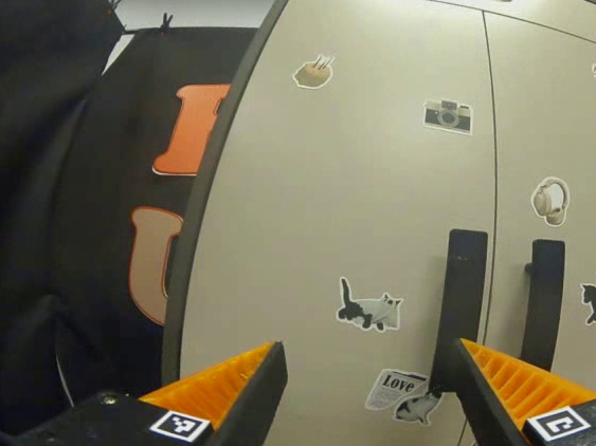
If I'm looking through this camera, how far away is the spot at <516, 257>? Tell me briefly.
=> The depth of the spot at <516, 257> is 25.6 cm.
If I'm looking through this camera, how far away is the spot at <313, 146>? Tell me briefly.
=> The depth of the spot at <313, 146> is 30.8 cm.
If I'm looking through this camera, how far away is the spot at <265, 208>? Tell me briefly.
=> The depth of the spot at <265, 208> is 30.1 cm.
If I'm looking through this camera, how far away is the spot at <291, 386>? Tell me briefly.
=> The depth of the spot at <291, 386> is 26.3 cm.
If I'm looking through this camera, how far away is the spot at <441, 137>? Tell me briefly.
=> The depth of the spot at <441, 137> is 29.1 cm.
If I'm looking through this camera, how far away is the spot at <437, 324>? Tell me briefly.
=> The depth of the spot at <437, 324> is 25.6 cm.
